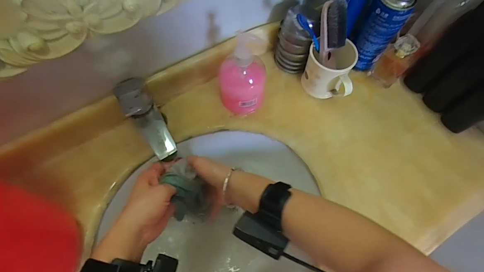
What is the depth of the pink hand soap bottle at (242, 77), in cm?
46.9
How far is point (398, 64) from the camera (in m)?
0.496
